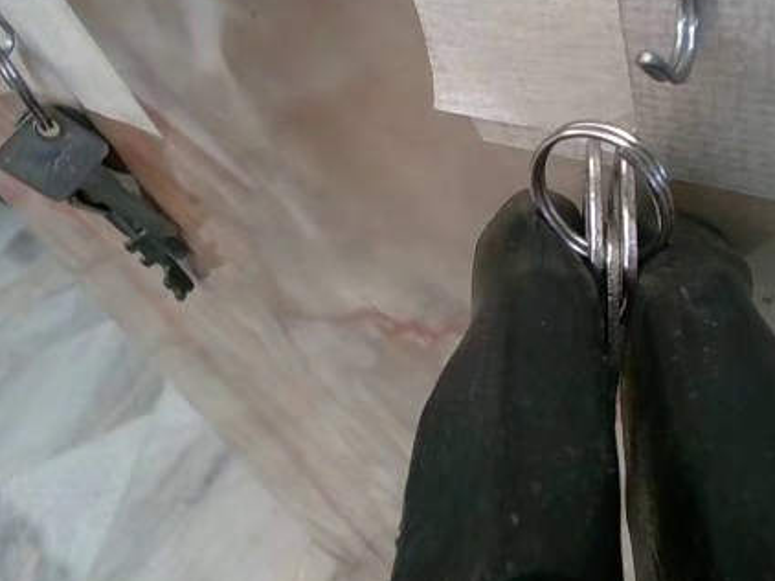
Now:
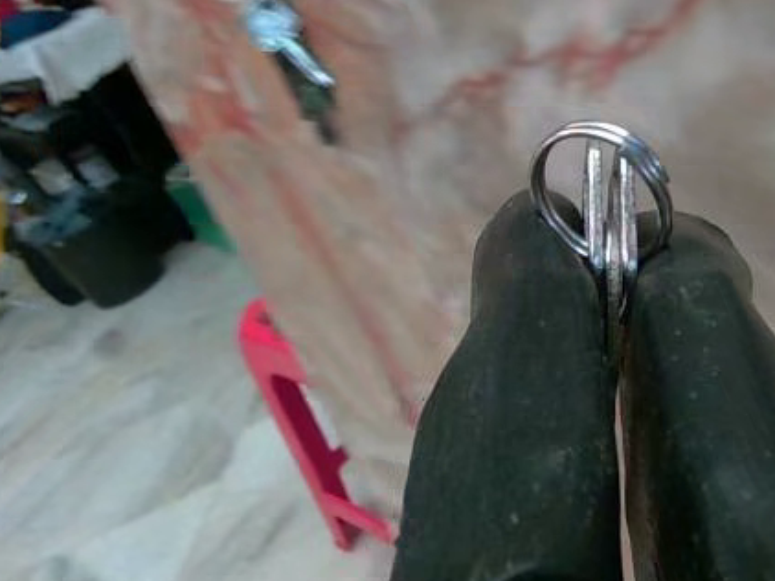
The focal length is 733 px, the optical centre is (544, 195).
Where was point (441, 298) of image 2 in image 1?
[364, 457]
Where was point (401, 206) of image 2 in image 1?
[300, 370]
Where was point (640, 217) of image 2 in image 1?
on the gripper
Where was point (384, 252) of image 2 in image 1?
[285, 393]
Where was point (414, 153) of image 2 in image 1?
[309, 336]
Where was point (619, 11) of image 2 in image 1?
hidden
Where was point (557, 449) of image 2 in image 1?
on the gripper
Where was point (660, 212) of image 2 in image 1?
on the gripper
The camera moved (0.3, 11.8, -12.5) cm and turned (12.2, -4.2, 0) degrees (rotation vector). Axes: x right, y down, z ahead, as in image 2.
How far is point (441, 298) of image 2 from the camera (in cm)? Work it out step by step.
Same point in image 1: (364, 457)
Lens distortion: small
Corrected for the turn = (364, 457) rotated by (-12.2, 4.2, 0) degrees = (404, 644)
Parallax in y = 644 − 298 = 346 px
Pixels from centre = 644 − 195 = 449 px
Depth = (focal length × move down − pixels from centre × move ahead) / parallax = (733 × 11.8 − 449 × (-12.5)) / 346 = (8649.4 − (-5612.5)) / 346 = 14261.9 / 346 = 41.2 cm
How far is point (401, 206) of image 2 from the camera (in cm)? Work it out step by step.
Same point in image 1: (300, 370)
Lens distortion: small
Corrected for the turn = (300, 370) rotated by (-12.2, 4.2, 0) degrees = (342, 540)
Parallax in y = 540 − 206 = 334 px
Pixels from centre = 540 − 195 = 345 px
Depth = (focal length × move down − pixels from centre × move ahead) / parallax = (733 × 11.8 − 345 × (-12.5)) / 334 = (8649.4 − (-4312.5)) / 334 = 12961.9 / 334 = 38.8 cm
